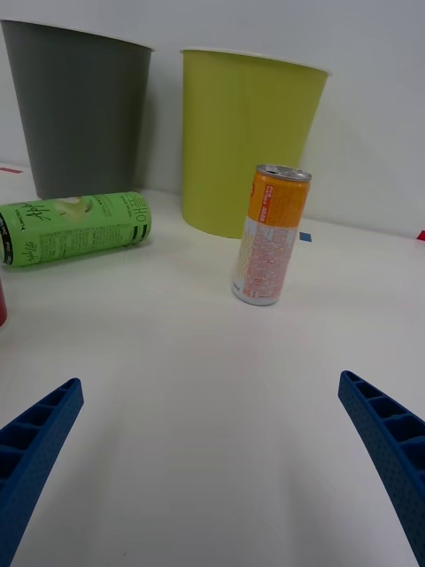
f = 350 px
**Actual length of the upright orange can, please. (in millimetres) Answer in a sentence.**
The true length of the upright orange can, not its pixel size, is 139 mm.

**How much distance lies between the upright orange can at [270, 235] and the green bin at [253, 141], point to point (millimetres)? Answer in a sentence.**
The segment joining the upright orange can and the green bin has a length of 177 mm.

**Teleop here, how wide is the upright orange can so I can set the jaws (millimetres)? Answer in a sentence.**
From the image, the width of the upright orange can is estimated at 49 mm.

**Need the farther of the upright orange can and the green bin from the camera. Answer in a sentence.**
Depth comparison of the upright orange can and the green bin: the farther is the green bin.

**Width of the green bin please. (in millimetres) Tell me briefly.**
The true width of the green bin is 171 mm.

